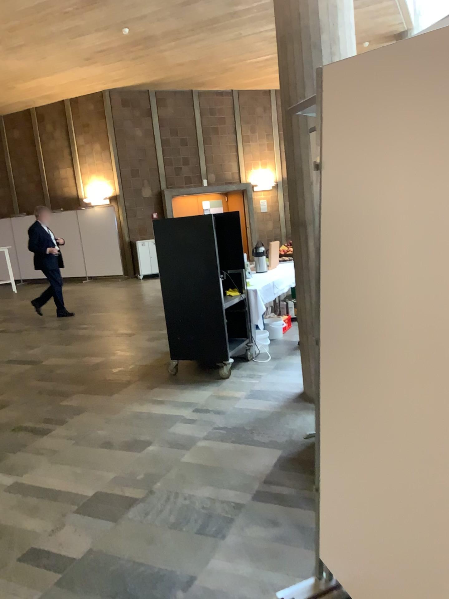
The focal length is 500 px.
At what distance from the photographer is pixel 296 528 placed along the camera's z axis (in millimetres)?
2381

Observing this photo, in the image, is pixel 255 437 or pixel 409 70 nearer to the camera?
pixel 409 70

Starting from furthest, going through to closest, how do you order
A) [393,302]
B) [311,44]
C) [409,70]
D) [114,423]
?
[114,423], [311,44], [393,302], [409,70]

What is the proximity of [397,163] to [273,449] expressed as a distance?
2330 mm

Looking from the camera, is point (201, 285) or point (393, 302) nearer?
point (393, 302)

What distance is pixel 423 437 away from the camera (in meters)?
1.32

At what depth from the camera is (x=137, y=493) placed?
284cm

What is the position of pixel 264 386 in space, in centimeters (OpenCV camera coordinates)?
(34, 77, 434)

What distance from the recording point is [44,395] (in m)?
4.61

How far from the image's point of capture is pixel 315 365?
375 centimetres

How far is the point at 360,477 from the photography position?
5.31 ft

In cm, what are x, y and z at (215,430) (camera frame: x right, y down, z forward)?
(-7, 94, 354)

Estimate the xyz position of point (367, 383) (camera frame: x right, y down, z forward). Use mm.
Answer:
(429, 260, 1511)

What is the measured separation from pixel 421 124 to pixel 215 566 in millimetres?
1947

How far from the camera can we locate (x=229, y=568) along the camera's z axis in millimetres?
2164

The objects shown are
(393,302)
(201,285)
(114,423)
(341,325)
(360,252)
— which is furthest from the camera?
(201,285)

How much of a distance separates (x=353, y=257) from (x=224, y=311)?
3.41 meters

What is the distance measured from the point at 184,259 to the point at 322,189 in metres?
3.03

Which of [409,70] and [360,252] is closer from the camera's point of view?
[409,70]

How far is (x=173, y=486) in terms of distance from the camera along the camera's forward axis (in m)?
2.87

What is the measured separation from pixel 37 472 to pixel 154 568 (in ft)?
4.42

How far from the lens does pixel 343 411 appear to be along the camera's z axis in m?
1.65

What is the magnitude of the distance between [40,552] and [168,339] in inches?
102
